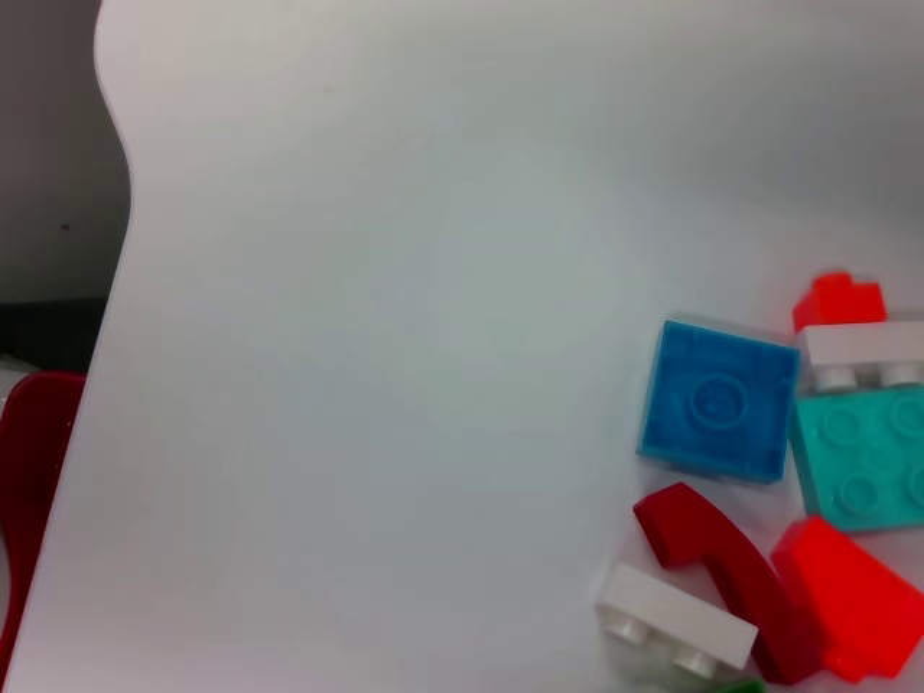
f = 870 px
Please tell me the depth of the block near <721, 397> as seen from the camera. 20.4 centimetres or so.
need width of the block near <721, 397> That'd be about 3.2 centimetres.
